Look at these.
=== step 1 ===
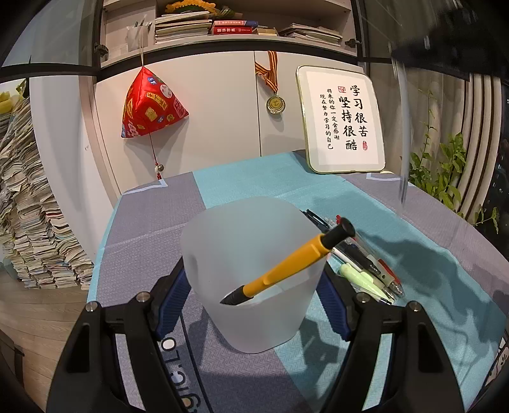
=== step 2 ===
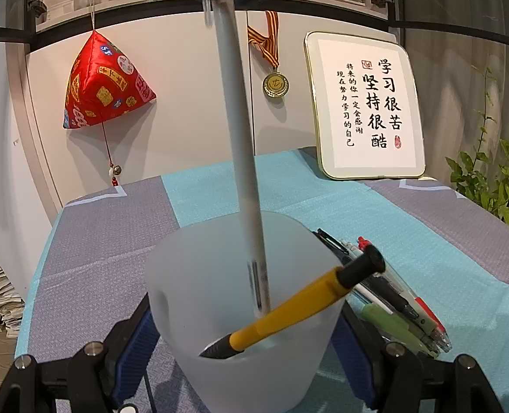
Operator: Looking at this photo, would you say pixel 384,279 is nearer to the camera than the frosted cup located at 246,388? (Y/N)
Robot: N
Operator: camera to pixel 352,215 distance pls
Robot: 28.8 cm
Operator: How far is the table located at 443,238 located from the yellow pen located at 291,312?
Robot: 26.6 cm
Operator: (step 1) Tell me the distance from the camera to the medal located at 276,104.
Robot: 57.6 cm
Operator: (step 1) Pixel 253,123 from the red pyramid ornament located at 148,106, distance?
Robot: 34.7 cm
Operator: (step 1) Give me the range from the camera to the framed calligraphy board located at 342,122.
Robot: 34.5 cm
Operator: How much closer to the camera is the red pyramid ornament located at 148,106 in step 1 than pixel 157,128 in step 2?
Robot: 21.5 cm
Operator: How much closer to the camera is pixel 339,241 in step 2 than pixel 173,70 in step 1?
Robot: 18.1 cm
